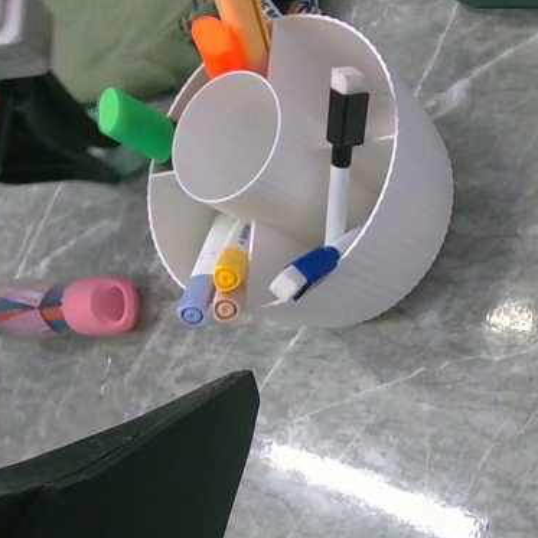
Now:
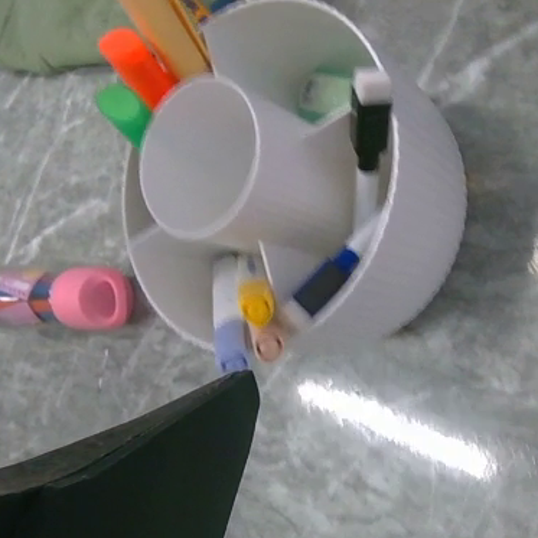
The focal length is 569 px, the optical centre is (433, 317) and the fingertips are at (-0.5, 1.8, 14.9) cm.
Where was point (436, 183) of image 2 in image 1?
[426, 178]
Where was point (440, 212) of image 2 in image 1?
[429, 205]
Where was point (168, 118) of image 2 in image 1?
[204, 101]
